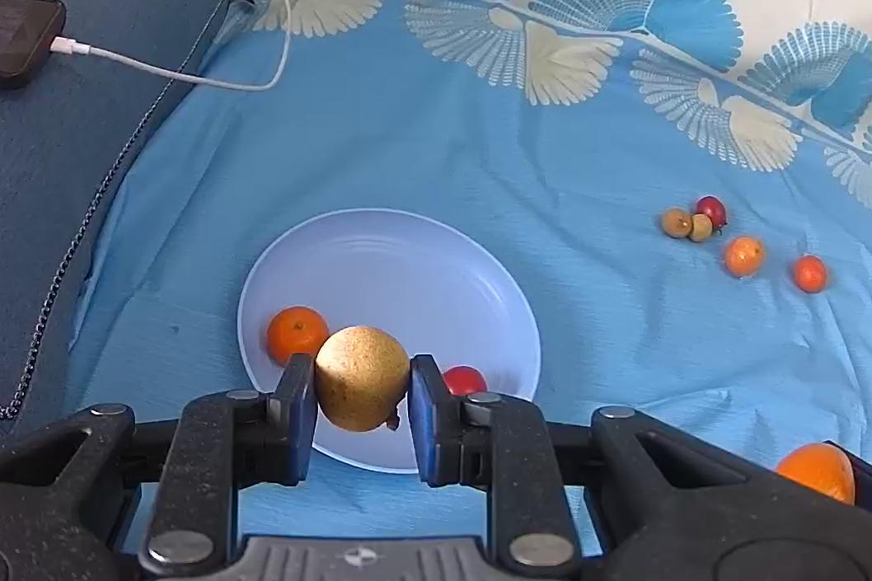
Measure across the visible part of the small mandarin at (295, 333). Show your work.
Real size ≈ 3.8 cm
Opposite edges: (265, 342), (326, 325)
Size in pixels = √((326 - 265)² + (342 - 325)²) = 63 px
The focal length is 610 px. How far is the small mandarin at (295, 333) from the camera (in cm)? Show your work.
Depth = focal length × real size / size in pixels = 610 × 3.8 / 63 = 36.8 cm
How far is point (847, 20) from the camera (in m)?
0.58
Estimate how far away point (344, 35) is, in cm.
62.0
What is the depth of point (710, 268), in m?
0.49
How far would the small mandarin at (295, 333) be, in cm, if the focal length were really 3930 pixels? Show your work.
Depth = focal length × real size / size in pixels = 3930 × 3.8 / 63 = 237.0 cm
